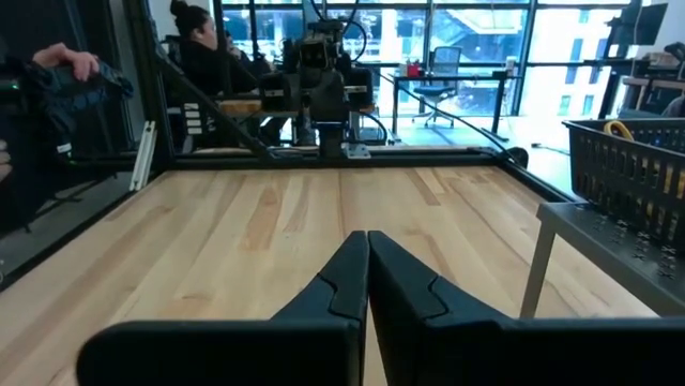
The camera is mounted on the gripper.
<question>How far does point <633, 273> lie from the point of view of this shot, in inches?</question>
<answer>6.9 inches</answer>
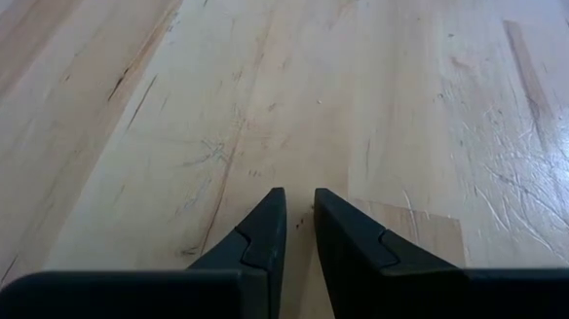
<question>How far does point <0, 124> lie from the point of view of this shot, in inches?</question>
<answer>4.3 inches</answer>
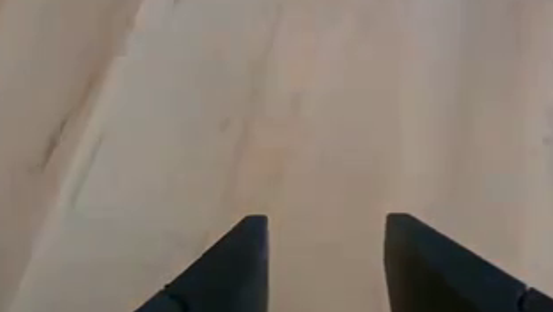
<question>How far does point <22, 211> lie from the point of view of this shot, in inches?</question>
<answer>6.1 inches</answer>
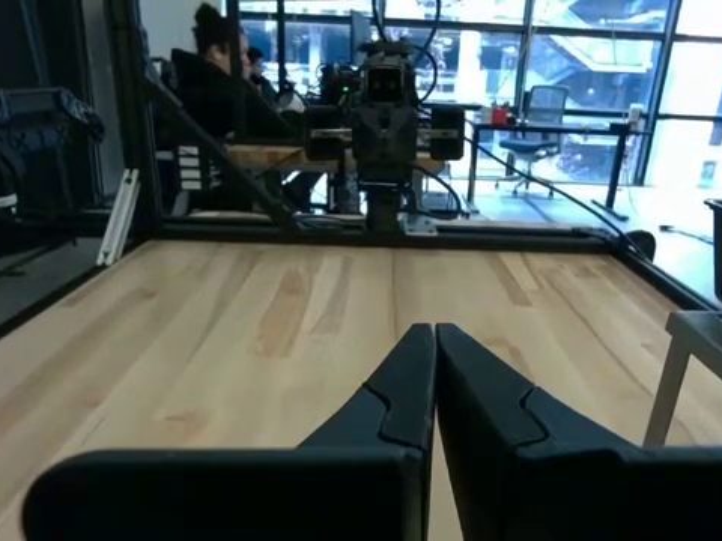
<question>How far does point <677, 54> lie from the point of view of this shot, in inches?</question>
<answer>142.6 inches</answer>
